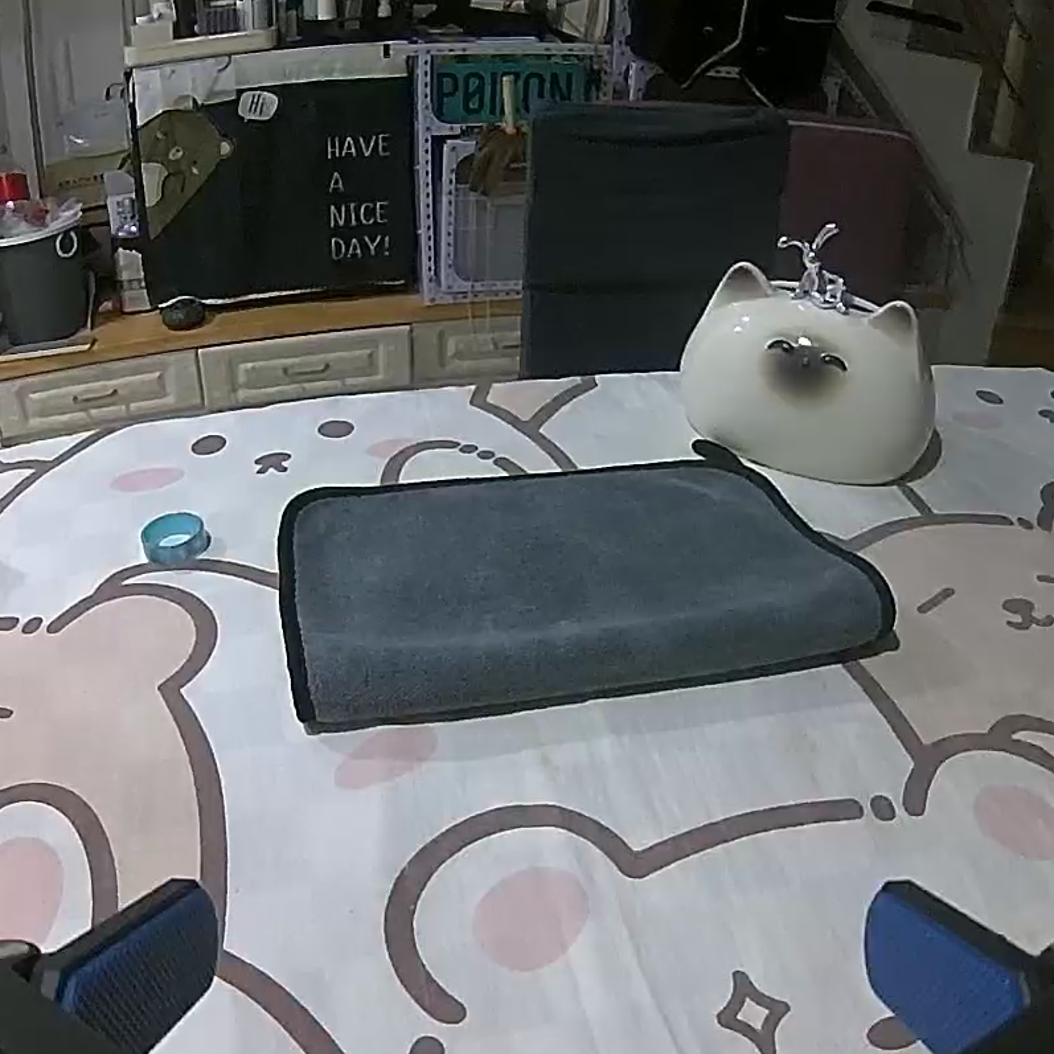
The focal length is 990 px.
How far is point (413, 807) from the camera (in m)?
0.414
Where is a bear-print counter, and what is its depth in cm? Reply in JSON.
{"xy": [545, 886], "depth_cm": 38.7}
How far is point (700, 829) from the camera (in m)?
0.412
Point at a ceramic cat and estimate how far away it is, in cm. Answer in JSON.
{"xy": [810, 390], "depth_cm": 59.7}
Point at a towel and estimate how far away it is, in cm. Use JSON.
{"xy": [571, 589], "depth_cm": 51.5}
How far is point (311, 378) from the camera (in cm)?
215.9
